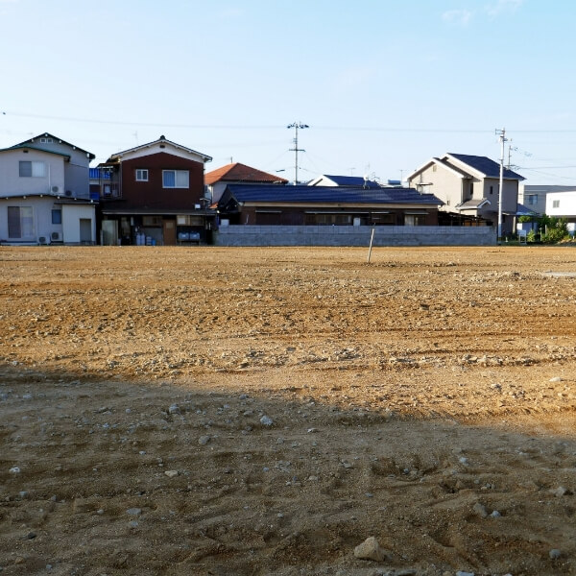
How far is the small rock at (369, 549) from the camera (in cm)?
345.1
